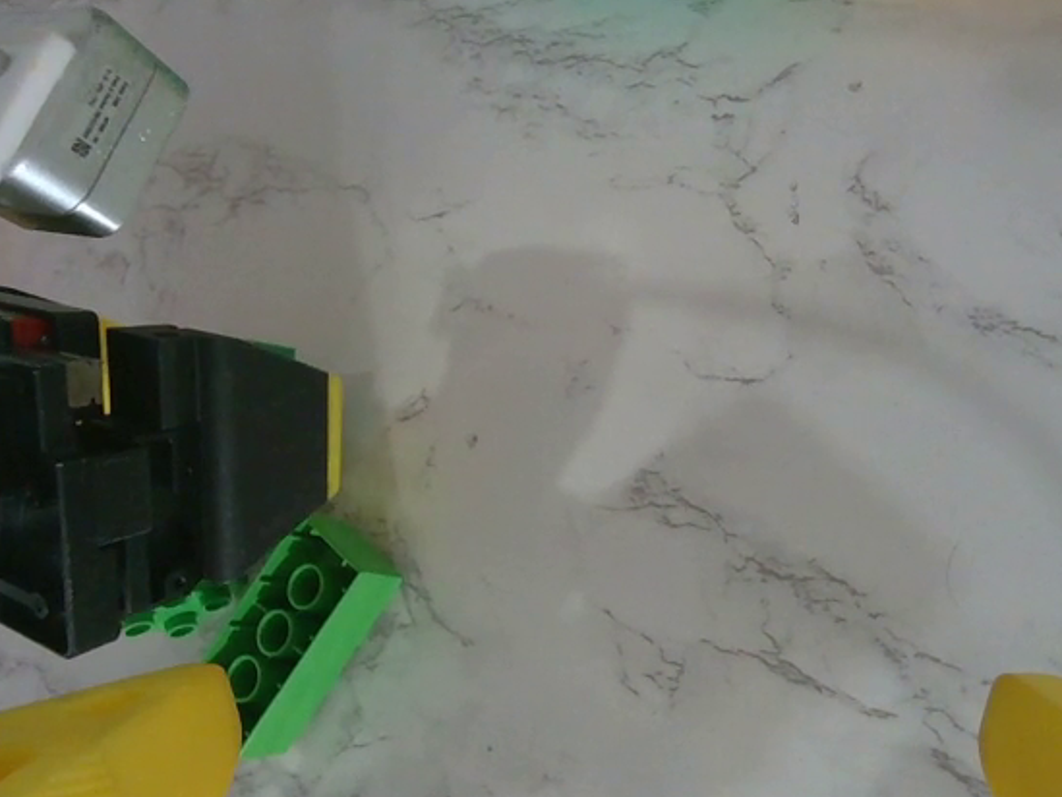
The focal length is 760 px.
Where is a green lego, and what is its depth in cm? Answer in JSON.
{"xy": [324, 587], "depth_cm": 21.4}
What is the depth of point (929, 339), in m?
0.192
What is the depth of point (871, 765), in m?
0.170
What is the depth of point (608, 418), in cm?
22.0
